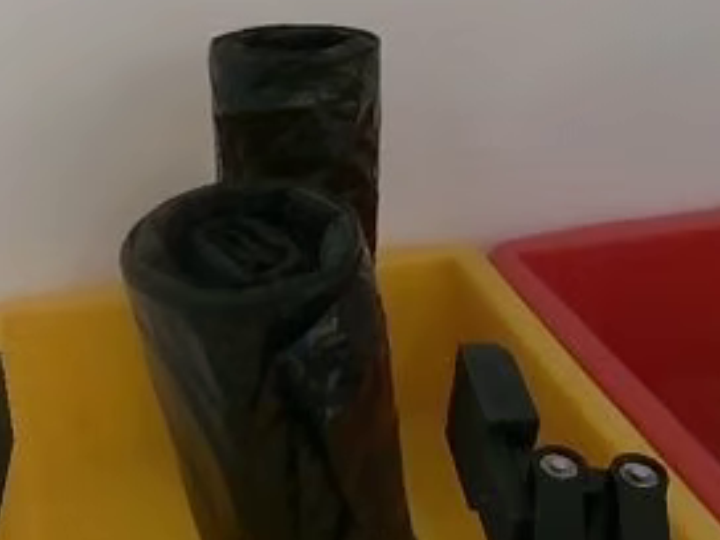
Not the pixel distance, the real one: how far is the garbage bag at 271,361 from pixel 80,14? No need to be exact. Spell it out. Answer: Eight inches.
depth from camera for the garbage bag at 271,361
No need to be exact. Spell it out. Answer: Six inches.
Which is at a greater distance from the camera, pixel 673,276 or pixel 80,14? Answer: Pixel 673,276.
Judging by depth only, is pixel 533,321 nearer to the viewer than pixel 626,228? Write 1 for yes and 0 for no. Answer: 1
Estimate the depth separation of pixel 186,154 relative to pixel 234,43. No need to be exact. Spell it out. Answer: Three inches.
Find the depth of pixel 75,33. No need to be exact. Spell it out. Answer: Thirteen inches.
